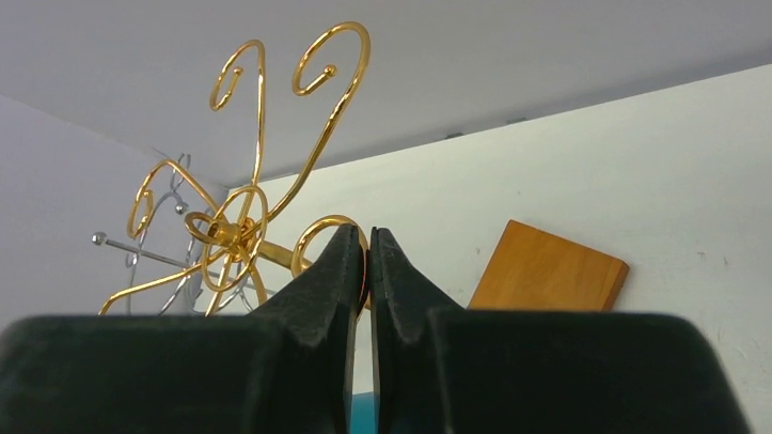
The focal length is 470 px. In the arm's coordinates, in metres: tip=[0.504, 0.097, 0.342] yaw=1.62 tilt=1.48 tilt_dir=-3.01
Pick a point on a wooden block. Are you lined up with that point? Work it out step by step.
Wooden block: at (545, 274)
Spot straight below the gripper: (652, 375)
Gap right in the picture ≈ -0.060 m
Gap up in the picture ≈ 0.094 m
Picture right, in the arm's axes = (cos(yaw), sin(yaw)) = (cos(1.62), sin(1.62)) = (-0.049, 0.999)
Picture up, in the arm's axes = (-sin(yaw), cos(yaw)) = (-0.999, -0.049)
Move = gap right × picture right + gap up × picture up = -0.060 × (-0.049, 0.999) + 0.094 × (-0.999, -0.049) = (-0.091, -0.065) m
New position = tip + move = (0.504, 0.097) + (-0.091, -0.065) = (0.413, 0.032) m
Distance to move = √((-0.091)² + (-0.065)²) = 0.112 m
Lined up (within 0.02 m)? 0.112 ≥ 0.02, so no
